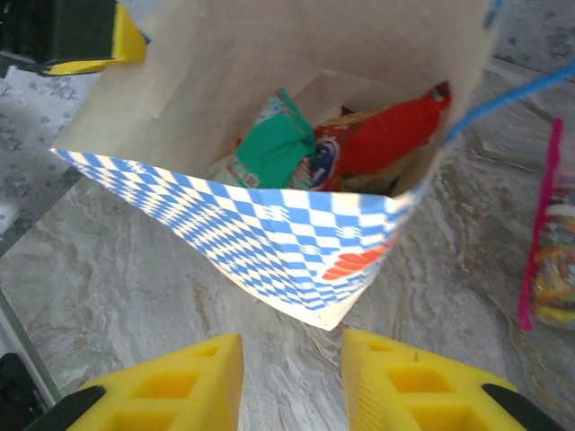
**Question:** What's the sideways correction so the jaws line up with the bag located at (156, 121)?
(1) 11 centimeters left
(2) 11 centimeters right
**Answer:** 1

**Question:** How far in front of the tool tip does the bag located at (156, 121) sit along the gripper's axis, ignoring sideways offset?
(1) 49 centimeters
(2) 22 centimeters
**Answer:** 2

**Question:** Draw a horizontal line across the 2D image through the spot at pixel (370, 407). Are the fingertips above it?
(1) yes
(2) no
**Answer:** 1

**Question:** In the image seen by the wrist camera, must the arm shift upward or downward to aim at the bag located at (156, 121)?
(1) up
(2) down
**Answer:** 1

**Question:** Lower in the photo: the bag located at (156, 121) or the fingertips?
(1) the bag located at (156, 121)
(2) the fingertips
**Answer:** 2

